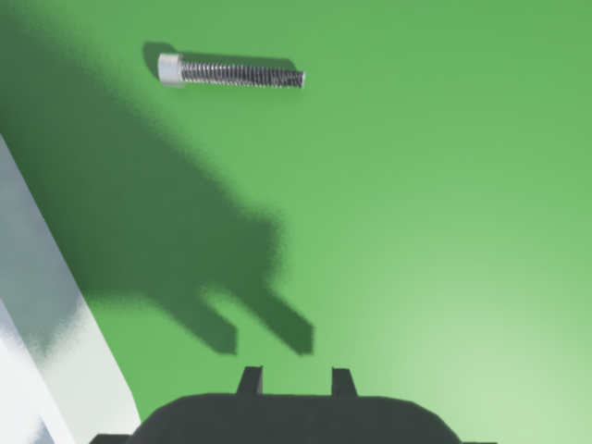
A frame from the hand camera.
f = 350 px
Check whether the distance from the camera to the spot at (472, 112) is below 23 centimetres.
yes

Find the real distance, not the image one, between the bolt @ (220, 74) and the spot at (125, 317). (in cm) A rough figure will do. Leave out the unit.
11

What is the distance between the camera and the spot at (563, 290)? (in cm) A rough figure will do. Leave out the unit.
15

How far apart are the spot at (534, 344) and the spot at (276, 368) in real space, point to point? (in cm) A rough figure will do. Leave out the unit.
11

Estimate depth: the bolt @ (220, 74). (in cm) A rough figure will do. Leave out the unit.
13

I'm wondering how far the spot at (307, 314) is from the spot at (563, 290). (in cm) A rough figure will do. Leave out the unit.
11

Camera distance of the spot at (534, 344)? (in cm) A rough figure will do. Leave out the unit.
15

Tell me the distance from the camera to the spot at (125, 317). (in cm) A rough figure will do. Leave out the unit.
15

